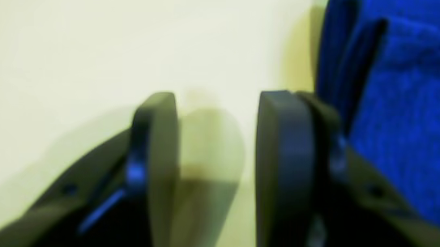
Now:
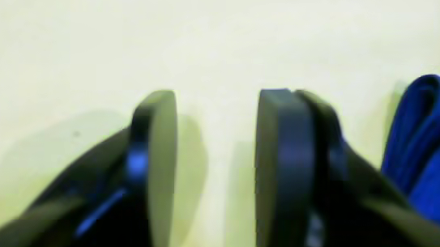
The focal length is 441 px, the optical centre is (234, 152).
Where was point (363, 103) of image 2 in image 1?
[278, 25]
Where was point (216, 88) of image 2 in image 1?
[87, 53]
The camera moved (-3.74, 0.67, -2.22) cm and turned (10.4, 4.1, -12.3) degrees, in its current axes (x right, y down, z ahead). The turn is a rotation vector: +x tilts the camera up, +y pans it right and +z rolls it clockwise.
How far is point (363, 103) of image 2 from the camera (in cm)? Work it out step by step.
Same point in image 1: (278, 25)
Lens distortion: small
With the camera's turn undone = (278, 25) rotated by (-10.4, -4.1, 12.3) degrees = (262, 117)
Shift in x = 262 - 363 = -101 px
Pixels from centre = 262 - 234 = 28 px
Depth = (focal length · move right - pixels from centre · move ahead) / shift = (441 · (-3.74) - 28 · (-2.22)) / (-101) = (-1649.34 - (-62.16)) / (-101) = -1587.18 / (-101) = 15.7 cm
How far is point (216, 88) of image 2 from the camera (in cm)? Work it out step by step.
Same point in image 1: (87, 53)
Lens distortion: small
With the camera's turn undone = (87, 53) rotated by (-10.4, -4.1, 12.3) degrees = (72, 101)
Shift in x = 72 - 216 = -144 px
Pixels from centre = 72 - 234 = -162 px
Depth = (focal length · move right - pixels from centre · move ahead) / shift = (441 · (-3.74) - (-162) · (-2.22)) / (-144) = (-1649.34 - 359.64) / (-144) = -2008.98 / (-144) = 14.0 cm
